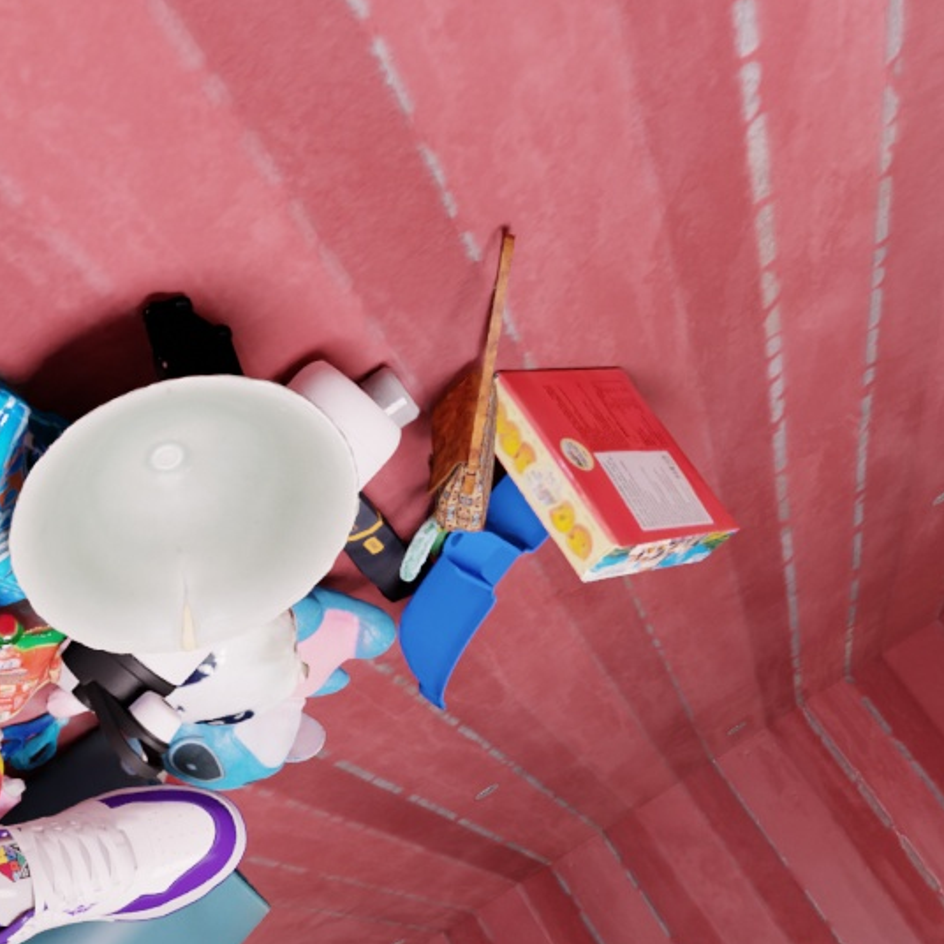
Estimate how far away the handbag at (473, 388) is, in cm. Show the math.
Edge pixels: (501, 228), (471, 531)
True size parallel to the image plane: about 17.6 cm
Size in pixels = sqrt((501 - 471)^2 + (531 - 228)^2) = 304 px
Focal length: about 1620 px
Depth = focal length * true size / size in pixels = 1620 * 17.6 / 304 = 93.8 cm
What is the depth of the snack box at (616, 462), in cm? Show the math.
Edge pixels: (519, 369), (664, 567)
True size parallel to the image plane: about 16.0 cm
Size in pixels = sqrt((664 - 519)^2 + (567 - 369)^2) = 245 px
Depth = focal length * true size / size in pixels = 1620 * 16.0 / 245 = 105.8 cm
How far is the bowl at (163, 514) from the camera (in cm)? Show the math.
Edge pixels: (13, 512), (356, 512)
True size parallel to the image plane: about 16.8 cm
Size in pixels = 356 - 13 = 343 px
Depth = focal length * true size / size in pixels = 1620 * 16.8 / 343 = 79.3 cm
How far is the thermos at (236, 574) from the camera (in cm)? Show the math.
Edge pixels: (217, 374), (217, 790)
True size parallel to the image plane: about 22.7 cm
Size in pixels = 790 - 374 = 416 px
Depth = focal length * true size / size in pixels = 1620 * 22.7 / 416 = 88.4 cm
